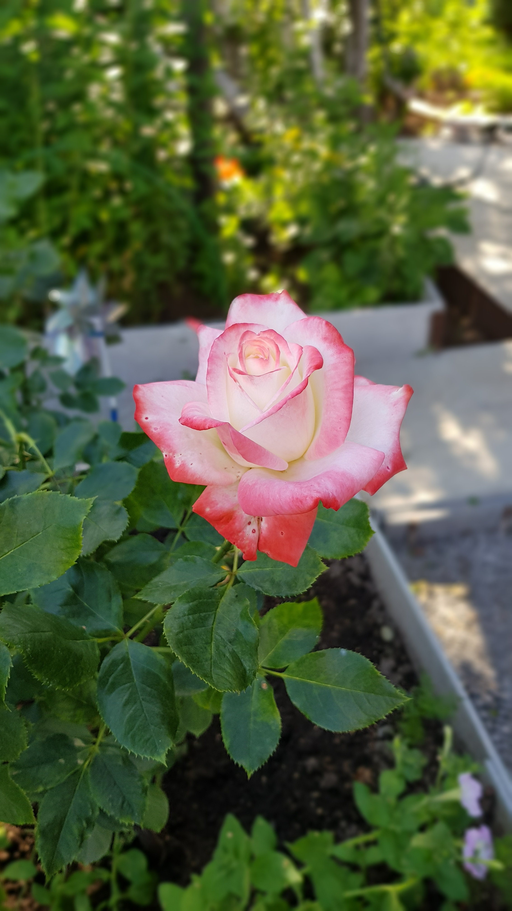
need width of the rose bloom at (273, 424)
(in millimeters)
89 millimetres
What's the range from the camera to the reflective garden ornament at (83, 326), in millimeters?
850 millimetres
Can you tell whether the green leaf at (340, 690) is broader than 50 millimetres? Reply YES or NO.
NO
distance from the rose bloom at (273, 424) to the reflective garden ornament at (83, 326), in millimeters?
557 millimetres
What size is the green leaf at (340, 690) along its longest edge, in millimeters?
52 millimetres
